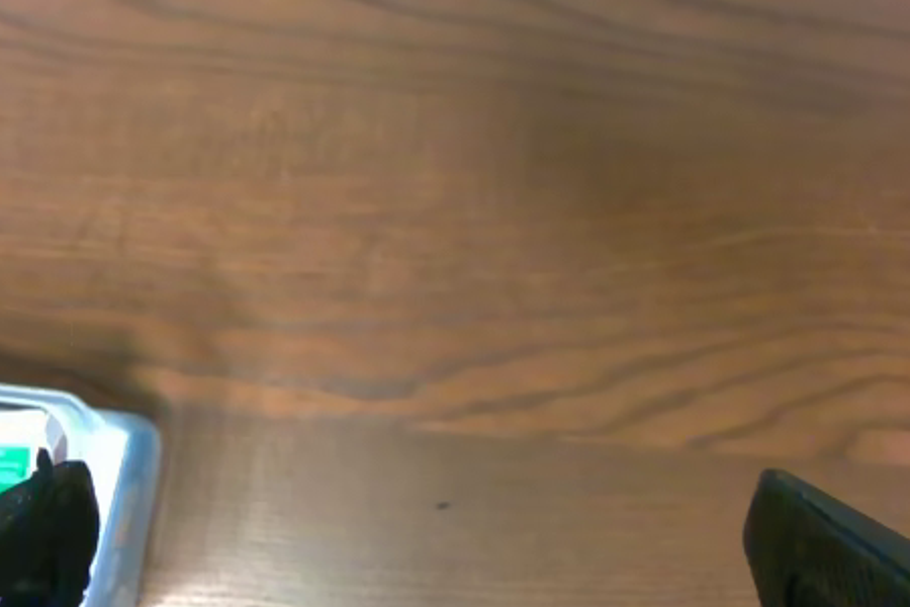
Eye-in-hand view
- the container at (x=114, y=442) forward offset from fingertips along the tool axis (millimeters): 182
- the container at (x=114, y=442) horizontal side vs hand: left
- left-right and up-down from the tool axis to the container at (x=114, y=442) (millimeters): left: 150, then down: 132
